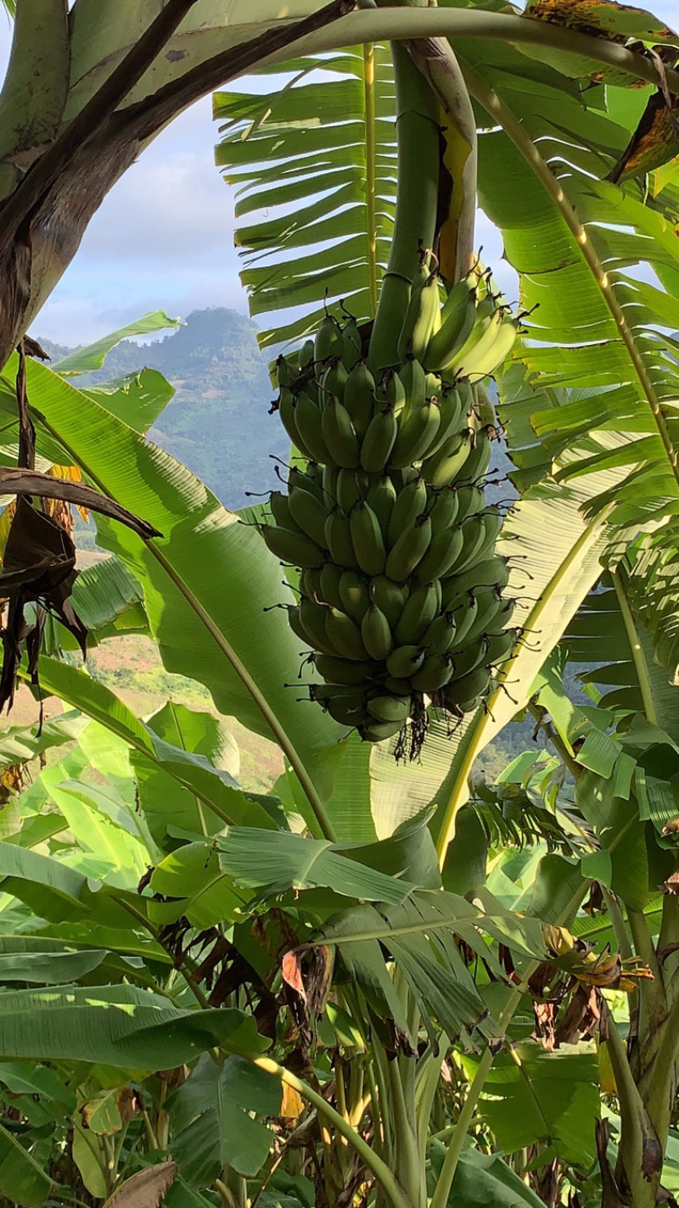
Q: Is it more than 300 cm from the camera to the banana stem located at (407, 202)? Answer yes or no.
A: No.
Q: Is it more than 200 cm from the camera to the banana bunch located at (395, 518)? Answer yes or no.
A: No.
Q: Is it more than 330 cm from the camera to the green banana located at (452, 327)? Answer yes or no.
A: No.
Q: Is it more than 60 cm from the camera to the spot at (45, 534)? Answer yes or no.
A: Yes.
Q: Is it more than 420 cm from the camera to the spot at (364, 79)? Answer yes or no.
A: No.
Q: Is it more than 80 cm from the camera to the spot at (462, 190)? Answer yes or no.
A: Yes.
